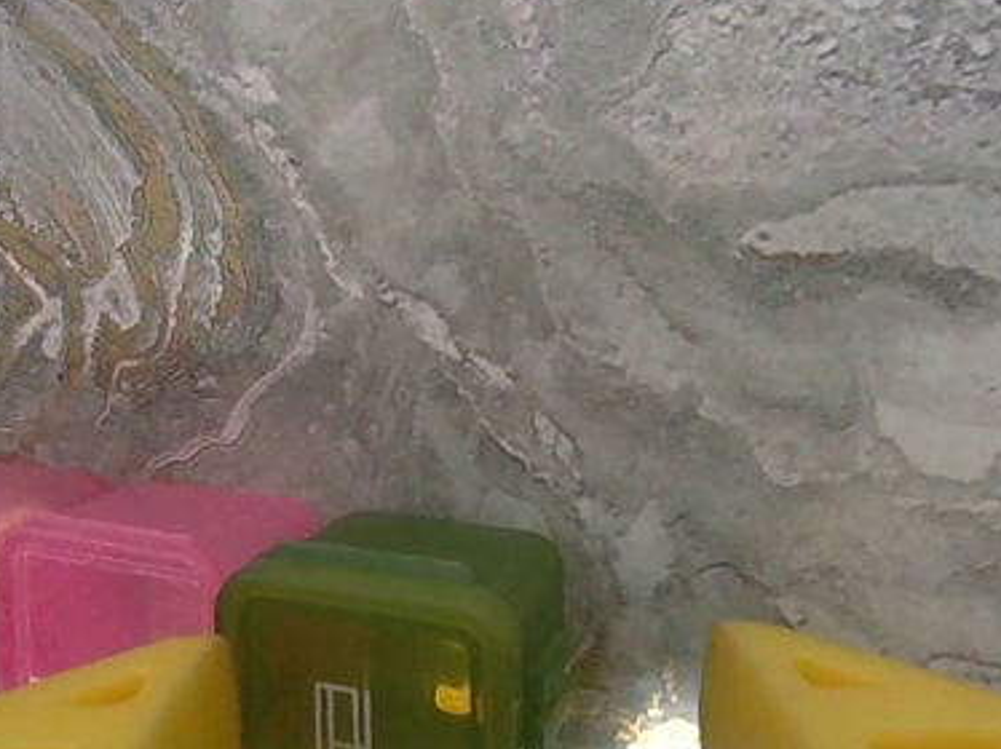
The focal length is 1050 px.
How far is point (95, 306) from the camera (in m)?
0.128
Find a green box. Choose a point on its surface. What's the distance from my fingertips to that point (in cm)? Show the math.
Where the fingertips would meet: at (470, 680), depth ≈ 9.3 cm
Green box: at (389, 659), depth ≈ 8.8 cm
Forward = object depth − fingertip depth = 8.8 − 9.3 = -0.5 cm
Right of the fingertips ≈ -0.7 cm
Down from the fingertips ≈ -0.4 cm
Distance = √(forward² + right² + down²) = √((-0.5)² + (-0.7)² + (-0.4)²) = 0.9 cm
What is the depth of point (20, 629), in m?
0.109
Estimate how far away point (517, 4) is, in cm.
10.5
